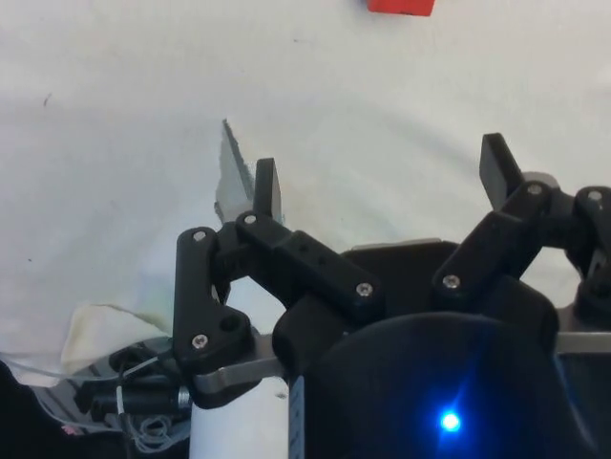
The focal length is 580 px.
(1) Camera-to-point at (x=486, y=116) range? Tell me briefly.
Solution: Approximately 57.3 centimeters.
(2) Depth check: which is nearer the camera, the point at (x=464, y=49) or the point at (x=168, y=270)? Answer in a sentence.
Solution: The point at (x=464, y=49) is the nearer one.
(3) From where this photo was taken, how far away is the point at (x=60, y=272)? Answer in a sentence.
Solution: The camera is 66.9 centimeters from the point at (x=60, y=272).
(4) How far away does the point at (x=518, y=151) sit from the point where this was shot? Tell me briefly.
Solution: Around 60.8 centimeters.
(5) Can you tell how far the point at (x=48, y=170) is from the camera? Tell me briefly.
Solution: 57.2 centimeters or so.
